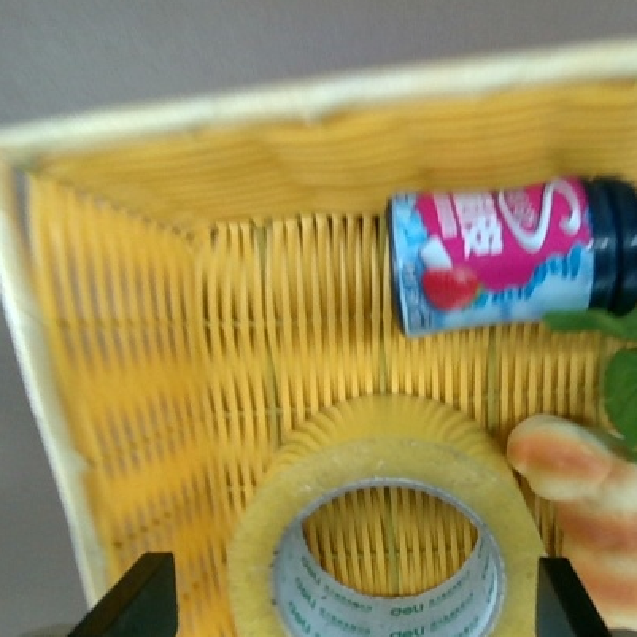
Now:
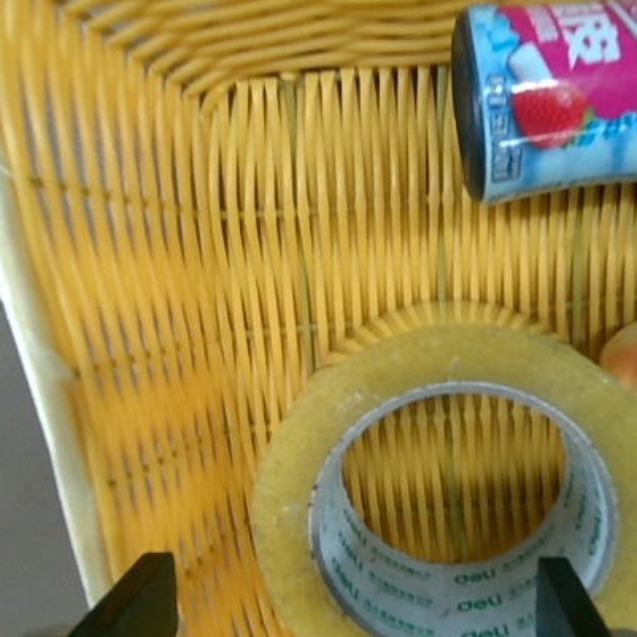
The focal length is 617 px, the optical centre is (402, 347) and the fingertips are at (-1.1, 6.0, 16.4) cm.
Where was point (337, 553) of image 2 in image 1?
[294, 597]
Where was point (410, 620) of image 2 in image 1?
out of view
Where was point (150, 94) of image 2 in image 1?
[150, 242]
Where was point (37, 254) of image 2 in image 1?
[64, 380]
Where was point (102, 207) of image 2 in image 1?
[112, 333]
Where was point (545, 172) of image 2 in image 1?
[450, 324]
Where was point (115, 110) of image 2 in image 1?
[123, 259]
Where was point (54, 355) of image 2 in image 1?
[75, 453]
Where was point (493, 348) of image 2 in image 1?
[408, 455]
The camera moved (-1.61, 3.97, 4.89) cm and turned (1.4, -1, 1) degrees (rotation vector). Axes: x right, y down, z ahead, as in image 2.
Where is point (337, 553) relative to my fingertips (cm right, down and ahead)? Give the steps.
In image 1: (294, 597)
Lens distortion: small
With the camera's turn undone = (294, 597) rotated by (-1.4, 1, -1) degrees = (309, 616)
Shift in y = 616 − 553 = 63 px
Pixels from centre = 616 − 347 = 269 px
Depth = (focal length × move down − pixels from centre × move ahead) / shift = (617 × 3.97 − 269 × 4.89) / 63 = (2449.49 − 1315.41) / 63 = 1134.08 / 63 = 18.0 cm
Right of the camera = (x − centre x) × depth / focal length = (337 − 402) × 18.0 / 617 = -1.9 cm
Down from the camera = (y − centre y) × depth / focal length = (553 − 347) × 18.0 / 617 = 6.0 cm
Offset = (right, down, depth) − fingertips = (-1.9, 6.0, 18.0) − (-1.1, 6.0, 16.4) = (-0.8, 0.0, 1.6) cm
Between the fingers? no
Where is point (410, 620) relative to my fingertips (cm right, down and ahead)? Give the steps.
In image 1: out of view, so can't triangulate
Depth ≈ 18.2 cm
Right of the camera = (x − centre x) × depth / focal length = (410 − 402) × 18.2 / 617 = 0.2 cm
Down from the camera = (y − centre y) × depth / focal length = (620 − 347) × 18.2 / 617 = 8.1 cm
Offset = (right, down, depth) − fingertips = (0.2, 8.1, 18.2) − (-1.1, 6.0, 16.4) = (1.3, 2.1, 1.8) cm
Between the fingers? no
